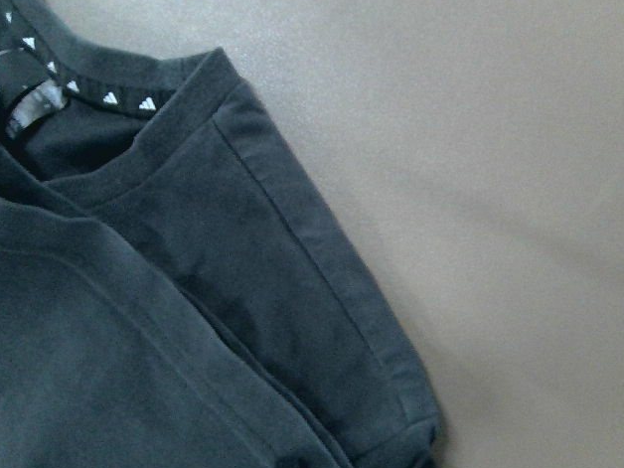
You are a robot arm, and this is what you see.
the point at (x=371, y=48) distance to camera - 6.8 inches
measured depth of the point at (x=524, y=366) - 5.8 inches
far object the point at (x=197, y=225) vs the point at (x=405, y=366) - the point at (x=197, y=225)
the point at (x=92, y=199) depth estimate - 7.4 inches
